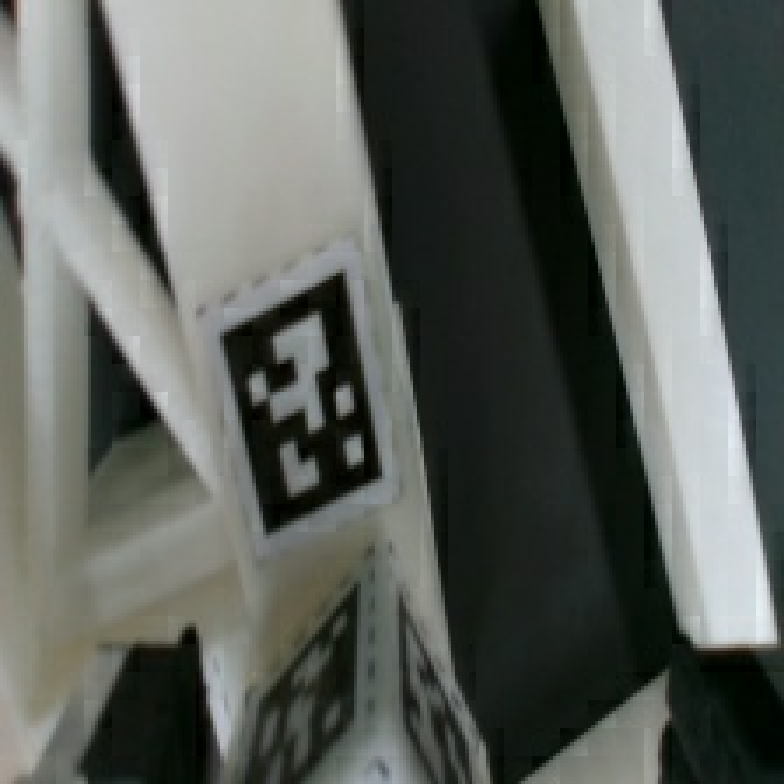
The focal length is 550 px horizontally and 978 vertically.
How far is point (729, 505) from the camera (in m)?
0.170
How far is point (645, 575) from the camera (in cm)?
20.6
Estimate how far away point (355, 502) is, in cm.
9.0
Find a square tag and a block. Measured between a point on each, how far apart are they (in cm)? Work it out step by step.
Square tag: pixel (309, 432), depth ≈ 8.7 cm
Block: pixel (365, 698), depth ≈ 6.7 cm
Difference across the image ≈ 2.0 cm
Depth difference = 8.7 − 6.7 = 2.0 cm
Total distance = √(difference across the image² + depth difference²) = √(2.0² + 2.0²) = 2.8 cm
